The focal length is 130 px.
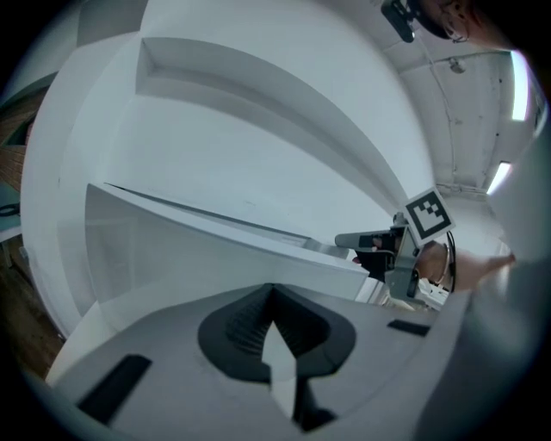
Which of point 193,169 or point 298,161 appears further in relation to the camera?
point 298,161

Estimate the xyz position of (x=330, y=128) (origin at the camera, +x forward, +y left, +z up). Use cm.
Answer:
(49.6, -25.2, 42.1)

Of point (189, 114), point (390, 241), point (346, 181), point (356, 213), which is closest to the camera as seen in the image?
point (390, 241)

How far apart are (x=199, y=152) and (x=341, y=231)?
2.560 ft

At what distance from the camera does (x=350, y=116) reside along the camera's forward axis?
15.23 inches

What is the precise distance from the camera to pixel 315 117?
1.503ft

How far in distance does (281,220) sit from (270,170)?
206 mm

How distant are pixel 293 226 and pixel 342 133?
1.619 ft

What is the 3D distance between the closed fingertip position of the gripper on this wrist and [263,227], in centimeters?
11.0

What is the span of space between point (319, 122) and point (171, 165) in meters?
0.615

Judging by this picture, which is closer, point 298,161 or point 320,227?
point 298,161

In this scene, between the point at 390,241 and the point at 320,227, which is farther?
the point at 320,227

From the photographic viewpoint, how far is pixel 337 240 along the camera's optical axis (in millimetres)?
236

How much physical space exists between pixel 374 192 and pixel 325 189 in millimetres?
507

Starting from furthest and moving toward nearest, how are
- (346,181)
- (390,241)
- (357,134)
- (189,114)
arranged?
(346,181) > (357,134) > (189,114) > (390,241)

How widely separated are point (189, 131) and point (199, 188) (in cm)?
20.3

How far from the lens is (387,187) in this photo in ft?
2.633

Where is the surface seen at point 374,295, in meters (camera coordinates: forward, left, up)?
(1.120, -1.116, -0.835)

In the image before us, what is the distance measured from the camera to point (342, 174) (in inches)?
24.79

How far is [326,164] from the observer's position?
22.80 inches

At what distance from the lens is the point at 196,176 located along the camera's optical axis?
0.384 m

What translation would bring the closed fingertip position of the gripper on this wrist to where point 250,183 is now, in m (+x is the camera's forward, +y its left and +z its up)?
(0.351, 0.099, 0.188)

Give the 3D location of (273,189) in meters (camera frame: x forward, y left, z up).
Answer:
(0.499, 0.007, 0.123)

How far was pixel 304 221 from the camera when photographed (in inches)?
23.10

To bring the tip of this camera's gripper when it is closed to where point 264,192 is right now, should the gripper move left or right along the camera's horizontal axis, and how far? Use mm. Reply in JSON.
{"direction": "left", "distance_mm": 47}

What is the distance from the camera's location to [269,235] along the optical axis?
213 millimetres
